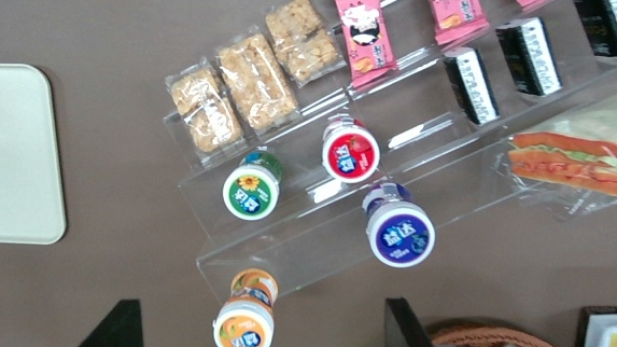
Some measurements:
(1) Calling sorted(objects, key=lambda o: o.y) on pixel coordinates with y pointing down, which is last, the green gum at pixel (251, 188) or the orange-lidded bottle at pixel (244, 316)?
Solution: The orange-lidded bottle.
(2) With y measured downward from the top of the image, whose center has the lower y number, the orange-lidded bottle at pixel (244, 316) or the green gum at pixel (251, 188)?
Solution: The green gum.
